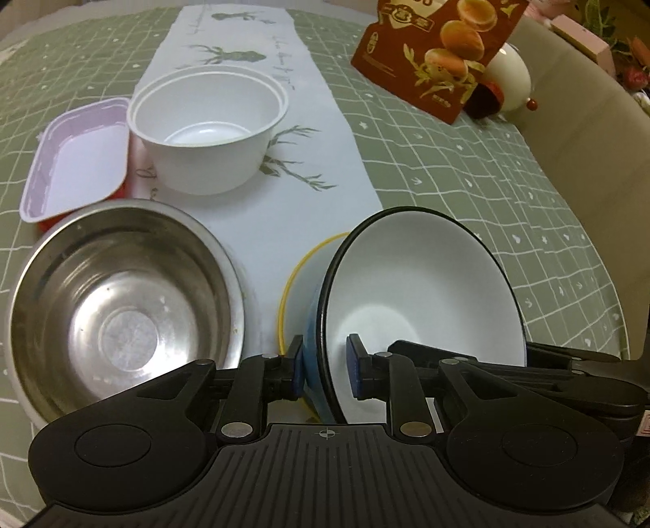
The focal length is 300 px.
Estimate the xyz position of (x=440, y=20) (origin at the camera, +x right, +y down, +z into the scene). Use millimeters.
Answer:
(203, -443, 380)

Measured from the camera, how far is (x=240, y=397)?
0.074 meters

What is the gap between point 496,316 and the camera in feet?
0.561

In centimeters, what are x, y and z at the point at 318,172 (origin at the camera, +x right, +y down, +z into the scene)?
(-0.8, -10.4, 32.0)

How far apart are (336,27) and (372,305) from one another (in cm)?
83.3

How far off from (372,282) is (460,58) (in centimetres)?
50.6

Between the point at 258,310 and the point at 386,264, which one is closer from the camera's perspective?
the point at 386,264

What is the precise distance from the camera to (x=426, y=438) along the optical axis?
0.185 feet

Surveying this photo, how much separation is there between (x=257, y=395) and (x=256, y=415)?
0.010m

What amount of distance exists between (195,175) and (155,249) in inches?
2.73

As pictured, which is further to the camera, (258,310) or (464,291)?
(258,310)

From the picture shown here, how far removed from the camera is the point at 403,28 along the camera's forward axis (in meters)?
0.414

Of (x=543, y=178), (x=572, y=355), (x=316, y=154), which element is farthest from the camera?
(x=543, y=178)

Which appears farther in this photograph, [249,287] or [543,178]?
[543,178]

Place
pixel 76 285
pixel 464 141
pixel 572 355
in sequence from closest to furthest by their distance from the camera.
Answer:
pixel 572 355, pixel 76 285, pixel 464 141

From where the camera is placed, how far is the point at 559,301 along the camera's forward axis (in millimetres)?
348

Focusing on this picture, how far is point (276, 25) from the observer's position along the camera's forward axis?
0.549 metres

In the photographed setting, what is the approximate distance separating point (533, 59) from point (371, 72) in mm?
516

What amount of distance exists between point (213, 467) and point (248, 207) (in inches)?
9.81

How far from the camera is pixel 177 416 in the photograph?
60mm

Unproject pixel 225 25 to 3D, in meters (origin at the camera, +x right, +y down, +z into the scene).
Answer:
(-0.228, -0.549, 0.495)

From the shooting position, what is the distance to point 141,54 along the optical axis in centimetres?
37.2

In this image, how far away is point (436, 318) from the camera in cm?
19.2
